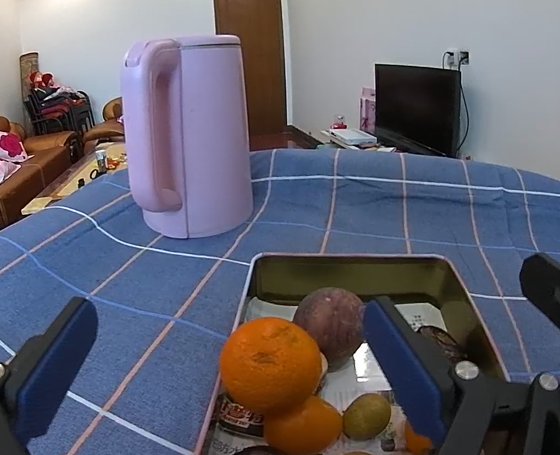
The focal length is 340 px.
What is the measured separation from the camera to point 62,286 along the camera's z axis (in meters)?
0.251

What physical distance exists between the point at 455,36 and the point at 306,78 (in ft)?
7.695

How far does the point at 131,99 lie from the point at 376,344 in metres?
0.250

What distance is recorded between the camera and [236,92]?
328mm

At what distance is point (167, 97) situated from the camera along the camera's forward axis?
0.937 feet

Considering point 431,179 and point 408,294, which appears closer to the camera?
point 408,294

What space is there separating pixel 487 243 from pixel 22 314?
462mm

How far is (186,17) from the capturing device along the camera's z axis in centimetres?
338.1

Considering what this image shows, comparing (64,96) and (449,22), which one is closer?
(449,22)

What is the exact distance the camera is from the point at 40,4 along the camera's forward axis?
8.897ft

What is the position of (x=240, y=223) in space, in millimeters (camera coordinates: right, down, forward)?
(-45, -4, 385)

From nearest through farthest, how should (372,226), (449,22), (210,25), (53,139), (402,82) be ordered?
1. (372,226)
2. (449,22)
3. (402,82)
4. (53,139)
5. (210,25)

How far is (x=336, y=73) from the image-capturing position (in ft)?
9.349

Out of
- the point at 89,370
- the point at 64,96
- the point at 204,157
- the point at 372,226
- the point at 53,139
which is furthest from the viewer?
the point at 64,96

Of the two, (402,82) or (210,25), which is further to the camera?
(210,25)

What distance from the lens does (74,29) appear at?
3.012m

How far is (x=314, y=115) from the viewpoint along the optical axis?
3.565 metres

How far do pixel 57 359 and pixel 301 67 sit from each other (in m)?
4.057

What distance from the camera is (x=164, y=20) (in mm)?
3317

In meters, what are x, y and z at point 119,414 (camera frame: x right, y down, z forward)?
(-0.087, 0.109, 0.155)

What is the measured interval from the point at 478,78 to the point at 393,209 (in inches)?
56.94

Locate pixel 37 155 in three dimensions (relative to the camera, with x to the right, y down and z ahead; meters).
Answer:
(-2.052, -0.598, 2.282)

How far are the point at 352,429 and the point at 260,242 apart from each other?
22.2cm
